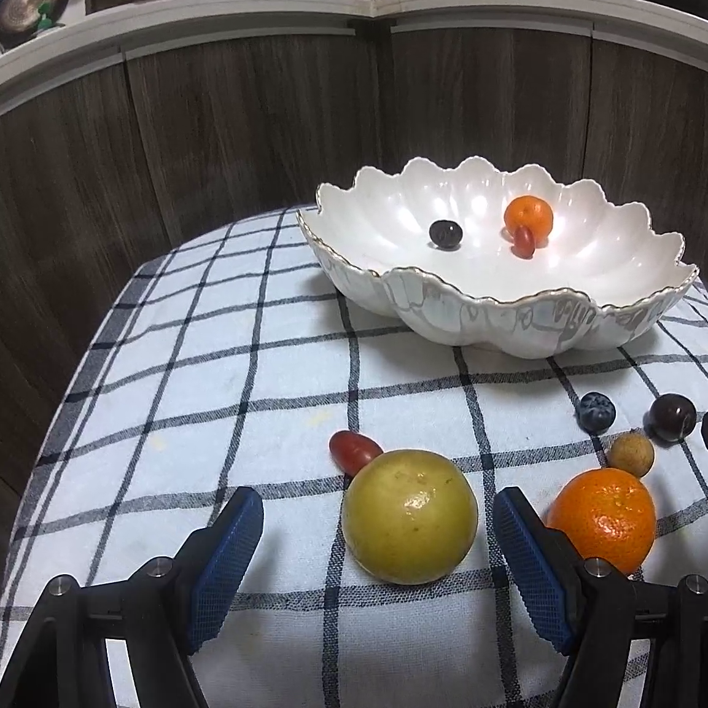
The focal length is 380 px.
is the big yellow-green fruit at (407, 508) narrow enough for a gripper opening of 0.8 inches?
[A] Yes
[B] No
B
In camera terms, the target is the red fruit at (352, 451): what left/right, up/down and forward/back move should the big yellow-green fruit at (407, 508) make to get there? I need it in inches. A rough figure will do.
Left by 1 inch, up by 0 inches and forward by 2 inches
